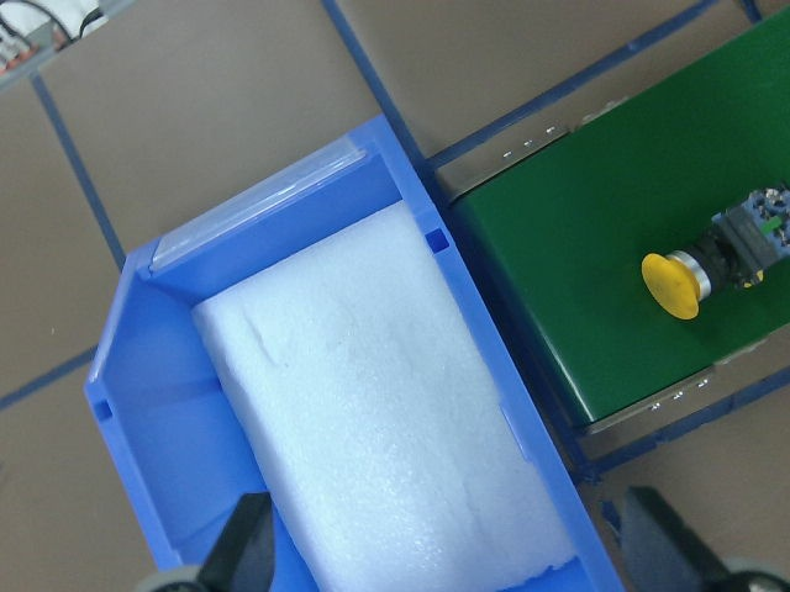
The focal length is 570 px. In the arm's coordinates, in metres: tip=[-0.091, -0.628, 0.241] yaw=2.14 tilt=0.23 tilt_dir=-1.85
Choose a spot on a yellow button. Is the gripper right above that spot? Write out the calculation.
Yellow button: pixel (670, 280)
Where the gripper would land: (468, 406)
Gap right in the image ≈ 0.108 m
Gap up in the image ≈ 0.073 m
Image right, in the arm's axes = (cos(yaw), sin(yaw)) = (cos(2.14), sin(2.14)) = (-0.539, 0.842)
Image up, in the arm's axes = (-sin(yaw), cos(yaw)) = (-0.842, -0.539)
Move = gap right × image right + gap up × image up = 0.108 × (-0.539, 0.842) + 0.073 × (-0.842, -0.539) = (-0.120, 0.052) m
New position = tip + move = (-0.091, -0.628) + (-0.120, 0.052) = (-0.211, -0.576) m
Distance to move = √((-0.120)² + 0.052²) = 0.131 m
Lined up (within 0.02 m)? 0.131 ≥ 0.02, so no
